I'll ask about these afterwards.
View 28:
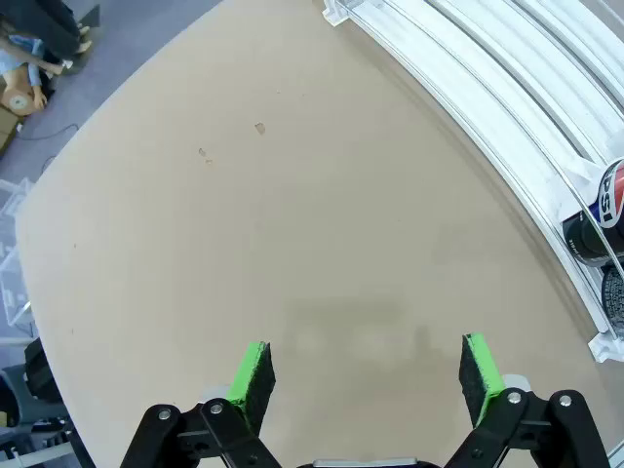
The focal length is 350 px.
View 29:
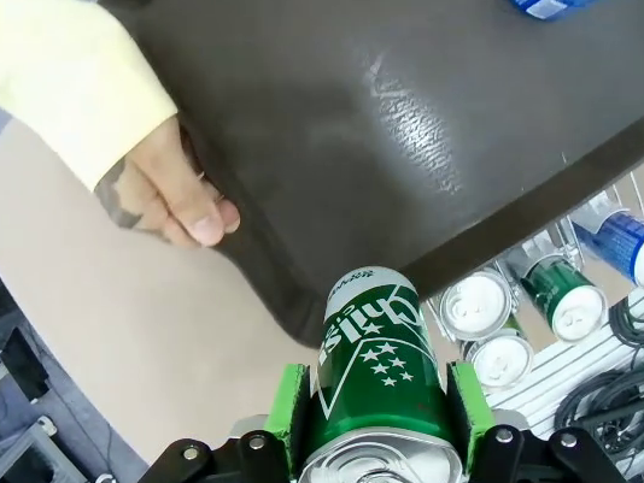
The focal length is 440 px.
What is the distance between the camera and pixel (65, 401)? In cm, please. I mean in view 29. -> Around 169.6 centimeters.
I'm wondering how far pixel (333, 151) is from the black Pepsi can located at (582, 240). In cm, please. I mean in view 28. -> Around 19.1 centimeters.
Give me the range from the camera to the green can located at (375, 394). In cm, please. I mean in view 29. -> Around 11.7 centimeters.
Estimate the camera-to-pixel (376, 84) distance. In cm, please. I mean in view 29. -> Around 25.5 centimeters.
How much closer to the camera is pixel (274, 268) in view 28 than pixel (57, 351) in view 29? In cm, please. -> 25.8 centimeters.
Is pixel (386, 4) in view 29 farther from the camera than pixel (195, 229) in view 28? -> No.
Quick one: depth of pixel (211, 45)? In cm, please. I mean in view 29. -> Around 25.4 centimeters.
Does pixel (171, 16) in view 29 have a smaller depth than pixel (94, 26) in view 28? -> Yes.
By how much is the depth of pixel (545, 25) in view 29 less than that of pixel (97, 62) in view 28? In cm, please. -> 153.2 centimeters.
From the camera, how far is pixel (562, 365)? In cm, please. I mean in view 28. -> Around 20.1 centimeters.
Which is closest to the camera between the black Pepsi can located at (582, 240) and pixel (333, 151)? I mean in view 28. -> The black Pepsi can located at (582, 240).
